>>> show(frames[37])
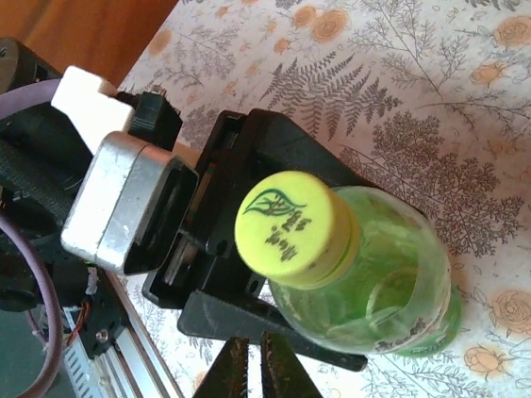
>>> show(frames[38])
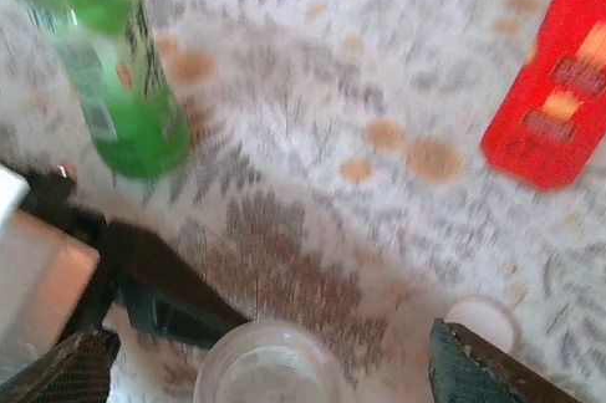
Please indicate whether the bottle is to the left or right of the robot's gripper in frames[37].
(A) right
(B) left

(A) right

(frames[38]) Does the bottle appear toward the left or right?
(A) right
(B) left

(A) right

